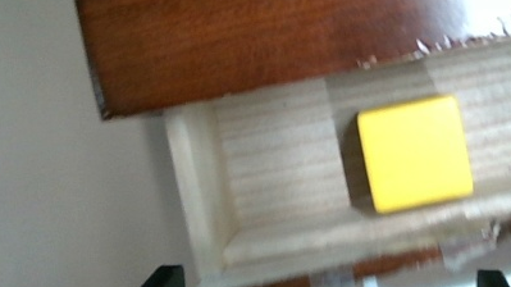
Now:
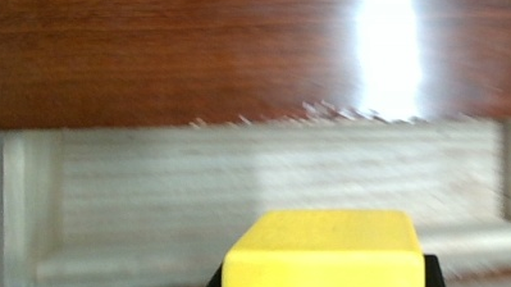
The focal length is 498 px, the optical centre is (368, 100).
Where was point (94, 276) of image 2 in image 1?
[281, 255]
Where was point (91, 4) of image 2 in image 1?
out of view
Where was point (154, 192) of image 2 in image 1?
[319, 159]
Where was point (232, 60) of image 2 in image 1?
out of view
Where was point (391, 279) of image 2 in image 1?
out of view
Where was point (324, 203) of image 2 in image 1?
[507, 142]
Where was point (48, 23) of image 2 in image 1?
out of view
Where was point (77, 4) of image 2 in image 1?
out of view
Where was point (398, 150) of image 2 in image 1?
out of view
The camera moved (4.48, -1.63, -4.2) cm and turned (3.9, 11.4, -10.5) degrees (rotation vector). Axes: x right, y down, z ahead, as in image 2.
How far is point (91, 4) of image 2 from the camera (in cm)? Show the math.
Match in image 1: out of view, so can't triangulate
Depth by eye ≈ 23.2 cm
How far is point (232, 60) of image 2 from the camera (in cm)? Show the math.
Match in image 1: out of view, so can't triangulate
Depth by eye ≈ 24.3 cm
